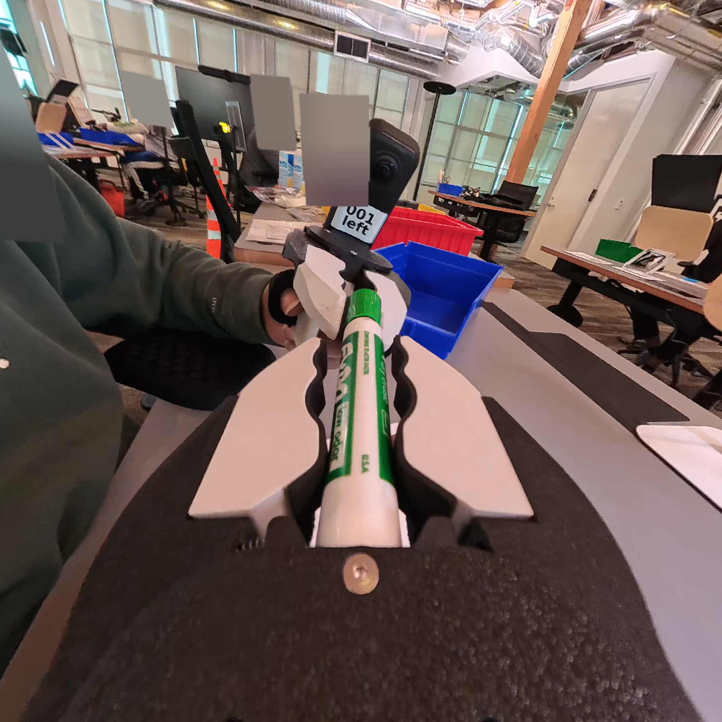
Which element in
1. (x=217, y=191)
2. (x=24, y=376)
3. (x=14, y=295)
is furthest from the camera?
(x=217, y=191)

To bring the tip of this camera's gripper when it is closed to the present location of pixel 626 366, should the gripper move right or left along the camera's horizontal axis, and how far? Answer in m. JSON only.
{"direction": "right", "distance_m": 0.484}

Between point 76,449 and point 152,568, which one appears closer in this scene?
point 152,568

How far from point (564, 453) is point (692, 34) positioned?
5.053 metres

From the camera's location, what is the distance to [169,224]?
3.752 meters

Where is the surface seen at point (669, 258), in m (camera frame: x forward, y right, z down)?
(1.618, 1.648, -0.547)

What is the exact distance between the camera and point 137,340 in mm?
351

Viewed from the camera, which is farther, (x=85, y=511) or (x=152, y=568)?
(x=85, y=511)

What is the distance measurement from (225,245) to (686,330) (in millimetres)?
2034

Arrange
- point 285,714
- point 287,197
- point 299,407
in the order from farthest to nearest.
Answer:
point 287,197 > point 299,407 > point 285,714

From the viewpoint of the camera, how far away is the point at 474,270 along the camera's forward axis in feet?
2.092

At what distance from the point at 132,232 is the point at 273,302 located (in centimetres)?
23.9

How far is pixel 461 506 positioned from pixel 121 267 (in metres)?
0.400

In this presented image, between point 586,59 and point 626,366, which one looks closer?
point 626,366

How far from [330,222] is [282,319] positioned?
91mm

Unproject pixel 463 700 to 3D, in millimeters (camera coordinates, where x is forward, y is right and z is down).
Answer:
(38, 13, 42)

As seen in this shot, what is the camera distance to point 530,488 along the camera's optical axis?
67mm

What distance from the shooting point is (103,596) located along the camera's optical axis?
5.0 centimetres

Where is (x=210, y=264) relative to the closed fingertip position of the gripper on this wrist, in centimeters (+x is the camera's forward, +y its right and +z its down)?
(22.8, -18.4, -11.0)

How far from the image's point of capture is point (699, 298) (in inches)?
54.36

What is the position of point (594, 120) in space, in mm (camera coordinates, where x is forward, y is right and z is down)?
(4343, 3345, -3448)

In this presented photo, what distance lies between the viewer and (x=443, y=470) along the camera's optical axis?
71 millimetres

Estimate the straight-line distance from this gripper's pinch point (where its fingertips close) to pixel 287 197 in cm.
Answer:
132.3

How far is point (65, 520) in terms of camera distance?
0.186m

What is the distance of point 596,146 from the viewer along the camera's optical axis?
430.5cm

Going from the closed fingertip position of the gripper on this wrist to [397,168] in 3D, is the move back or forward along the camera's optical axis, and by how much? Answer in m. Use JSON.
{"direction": "forward", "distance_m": 0.072}

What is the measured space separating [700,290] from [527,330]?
166.2cm
